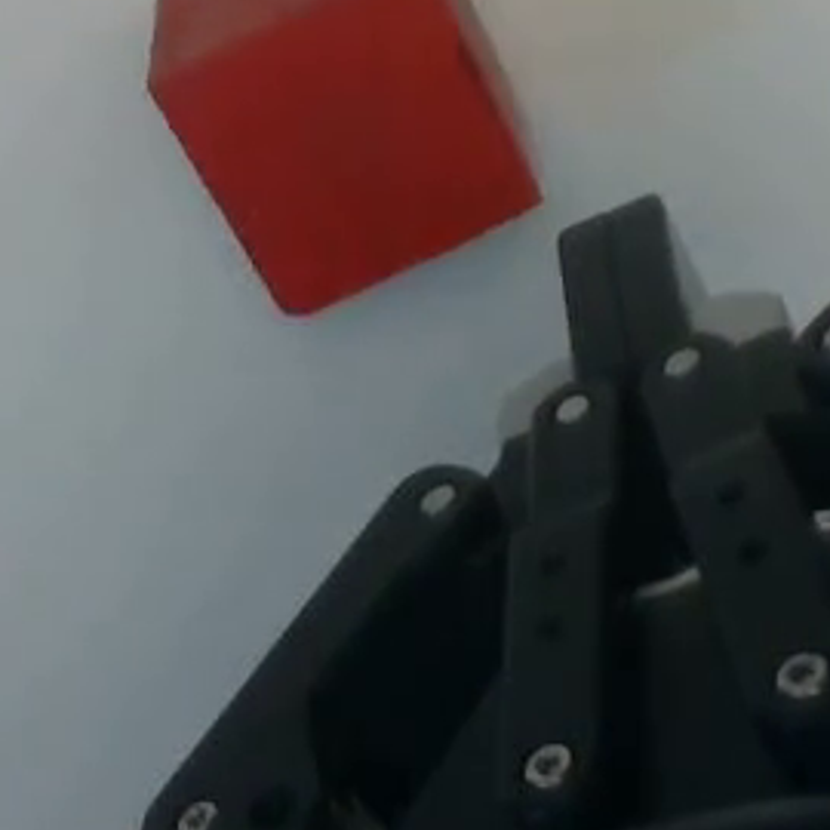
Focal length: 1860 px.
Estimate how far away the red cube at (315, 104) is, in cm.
29.0
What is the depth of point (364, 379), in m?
0.389
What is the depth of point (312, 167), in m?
0.301
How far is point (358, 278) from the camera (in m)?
0.316
